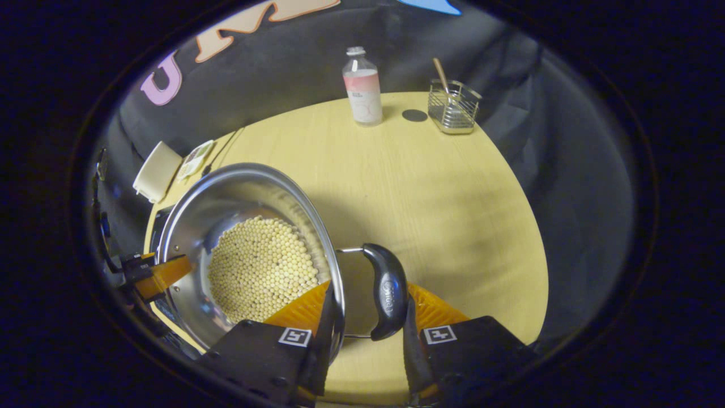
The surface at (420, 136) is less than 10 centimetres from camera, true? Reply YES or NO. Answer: NO
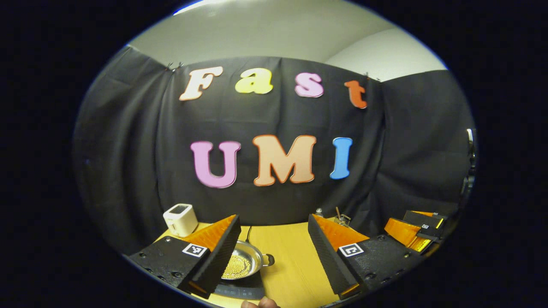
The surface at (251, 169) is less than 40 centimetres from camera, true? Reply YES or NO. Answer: NO
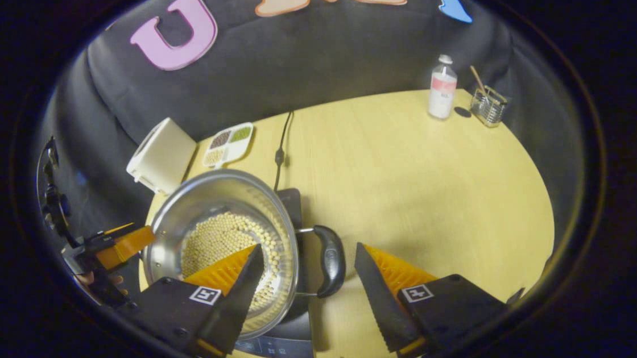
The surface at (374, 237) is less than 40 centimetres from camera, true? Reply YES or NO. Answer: YES
